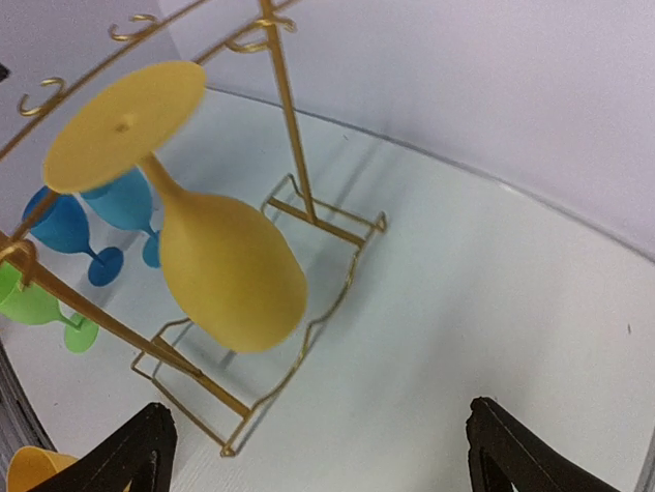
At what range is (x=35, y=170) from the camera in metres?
0.556

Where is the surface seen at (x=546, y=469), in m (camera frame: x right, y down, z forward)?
(0.044, 0.044, 0.052)

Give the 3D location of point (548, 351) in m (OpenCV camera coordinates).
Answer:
(0.266, 0.126, 0.358)

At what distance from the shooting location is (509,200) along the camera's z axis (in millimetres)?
485

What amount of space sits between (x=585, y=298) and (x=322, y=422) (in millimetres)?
369

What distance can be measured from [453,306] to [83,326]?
20.76 inches

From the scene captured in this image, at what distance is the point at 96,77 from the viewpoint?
589 millimetres

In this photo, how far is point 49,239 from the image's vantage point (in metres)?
0.368

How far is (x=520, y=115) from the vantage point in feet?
1.377

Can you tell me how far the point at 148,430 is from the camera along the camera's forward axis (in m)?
0.076

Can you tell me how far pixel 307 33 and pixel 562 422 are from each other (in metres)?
0.658

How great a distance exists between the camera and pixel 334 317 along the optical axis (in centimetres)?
42.0

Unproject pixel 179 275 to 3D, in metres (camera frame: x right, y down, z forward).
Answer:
(-0.076, 0.015, 0.171)

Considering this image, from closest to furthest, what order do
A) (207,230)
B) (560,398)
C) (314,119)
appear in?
(207,230) → (560,398) → (314,119)

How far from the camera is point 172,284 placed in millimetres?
178

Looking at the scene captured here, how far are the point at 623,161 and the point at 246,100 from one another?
2.274 feet

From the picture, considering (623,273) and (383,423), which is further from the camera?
(623,273)

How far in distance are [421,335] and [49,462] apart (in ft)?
1.390

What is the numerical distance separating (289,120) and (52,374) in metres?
0.505

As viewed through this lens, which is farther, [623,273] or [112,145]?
[623,273]

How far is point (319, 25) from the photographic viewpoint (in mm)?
492

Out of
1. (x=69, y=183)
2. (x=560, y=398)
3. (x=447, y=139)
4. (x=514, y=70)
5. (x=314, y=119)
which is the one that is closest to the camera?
(x=69, y=183)

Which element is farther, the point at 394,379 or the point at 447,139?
the point at 447,139
